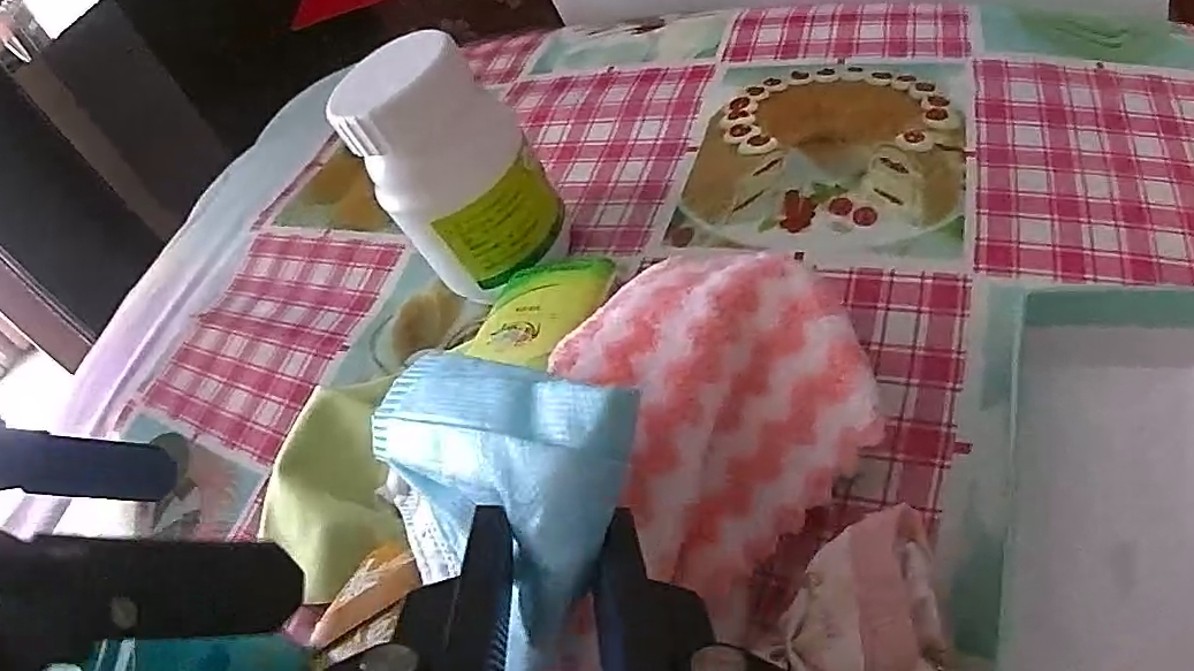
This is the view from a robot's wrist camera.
Query: Which of the white pill bottle at (x=457, y=175) or the blue face mask at (x=470, y=431) could the wrist camera touch with a shorter straight move?
Result: the blue face mask
Query: With only the camera's flash lighting them and equally reflective surfaces, which should I tell someone will look dimmer, the blue face mask at (x=470, y=431) or the white pill bottle at (x=457, y=175)?
Result: the white pill bottle
